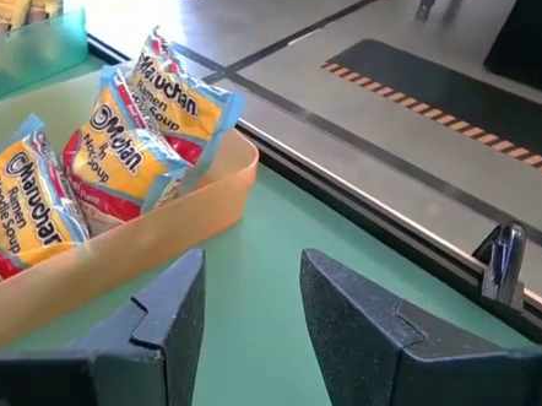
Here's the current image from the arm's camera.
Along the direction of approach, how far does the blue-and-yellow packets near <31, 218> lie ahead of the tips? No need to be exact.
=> Approximately 15 centimetres.
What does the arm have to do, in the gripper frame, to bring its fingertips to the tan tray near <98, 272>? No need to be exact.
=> It's 9 centimetres left, 8 centimetres down and 13 centimetres forward in the gripper's frame.
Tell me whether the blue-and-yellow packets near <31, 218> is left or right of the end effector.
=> Left!
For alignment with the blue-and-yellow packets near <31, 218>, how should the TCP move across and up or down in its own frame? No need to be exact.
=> Go 14 centimetres left and 5 centimetres down.
